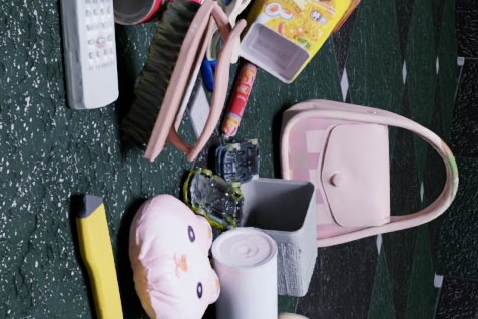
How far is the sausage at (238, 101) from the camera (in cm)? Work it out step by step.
Edges: (251, 63), (225, 138)
Physical size ≈ 9.1 cm
Apparent size = √((251 - 225)² + (138 - 63)²) = 79 px
Focal length ≈ 920 px
Distance from the camera = focal length × physical size / apparent size = 920 × 9.1 / 79 = 106.0 cm
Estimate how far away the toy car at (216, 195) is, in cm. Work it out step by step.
Edges: (212, 171), (213, 225)
Physical size ≈ 5.5 cm
Apparent size = √((213 - 212)² + (225 - 171)²) = 54 px
Distance from the camera = focal length × physical size / apparent size = 920 × 5.5 / 54 = 93.7 cm
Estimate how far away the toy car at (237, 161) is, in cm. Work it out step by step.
Edges: (215, 161), (259, 161)
Physical size ≈ 4.9 cm
Apparent size = 259 - 215 = 44 px
Distance from the camera = focal length × physical size / apparent size = 920 × 4.9 / 44 = 102.5 cm
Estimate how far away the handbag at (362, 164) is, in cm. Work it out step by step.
Edges: (280, 172), (458, 172)
Physical size ≈ 23.7 cm
Apparent size = 458 - 280 = 178 px
Distance from the camera = focal length × physical size / apparent size = 920 × 23.7 / 178 = 122.5 cm
